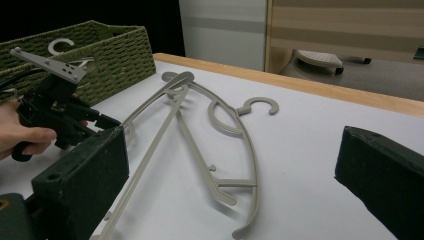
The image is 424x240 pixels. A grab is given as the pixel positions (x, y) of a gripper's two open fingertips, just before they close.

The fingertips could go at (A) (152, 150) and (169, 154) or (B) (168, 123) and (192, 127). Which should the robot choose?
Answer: A

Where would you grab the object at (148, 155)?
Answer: [[140, 154], [175, 151]]

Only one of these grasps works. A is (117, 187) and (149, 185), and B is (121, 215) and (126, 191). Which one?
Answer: A

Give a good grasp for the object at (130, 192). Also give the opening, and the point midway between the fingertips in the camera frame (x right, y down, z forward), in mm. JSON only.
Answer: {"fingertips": [[112, 193], [141, 204]], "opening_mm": 47, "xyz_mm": [-107, 100, 274]}

